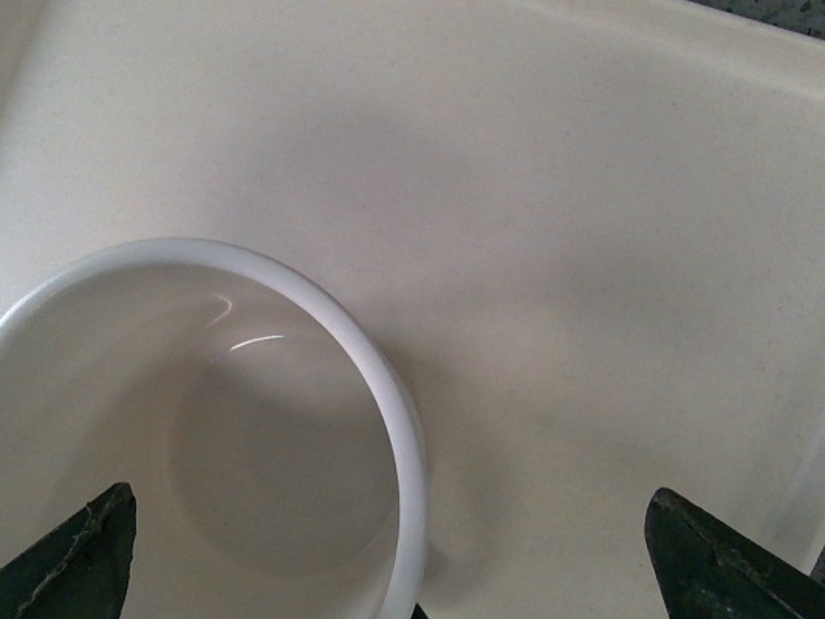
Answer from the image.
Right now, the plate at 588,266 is 0.116 m from the gripper tips.
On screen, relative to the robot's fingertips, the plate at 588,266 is higher.
